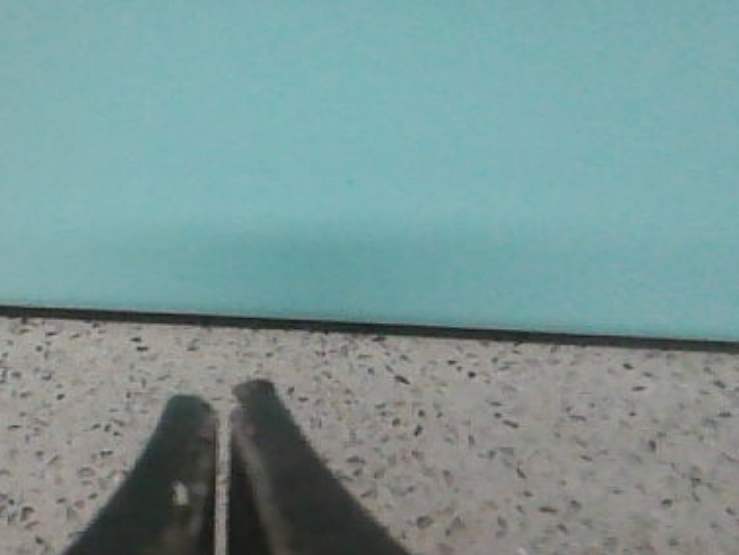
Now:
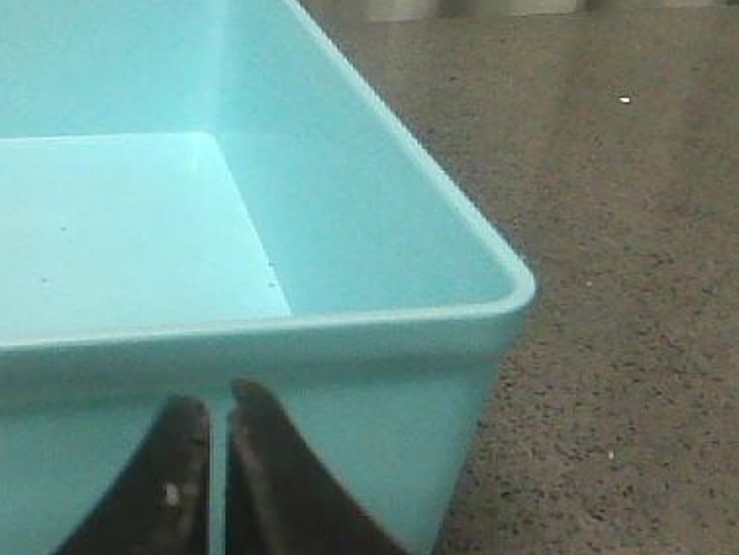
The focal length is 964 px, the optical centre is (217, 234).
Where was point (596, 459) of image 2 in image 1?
out of view
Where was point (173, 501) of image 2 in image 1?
on the gripper
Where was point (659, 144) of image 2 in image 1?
out of view
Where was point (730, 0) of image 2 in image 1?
out of view
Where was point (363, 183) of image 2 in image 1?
out of view
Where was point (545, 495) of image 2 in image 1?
out of view
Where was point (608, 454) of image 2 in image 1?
out of view
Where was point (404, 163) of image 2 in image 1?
out of view
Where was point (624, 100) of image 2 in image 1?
out of view
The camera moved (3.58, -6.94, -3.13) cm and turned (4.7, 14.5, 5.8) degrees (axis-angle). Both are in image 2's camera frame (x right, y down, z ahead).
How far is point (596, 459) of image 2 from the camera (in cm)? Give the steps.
Match in image 1: out of view, so can't triangulate
Depth ≈ 31.1 cm
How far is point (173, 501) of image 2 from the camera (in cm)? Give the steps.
Match in image 1: it moves with the camera, so can't triangulate
Depth ≈ 8.5 cm
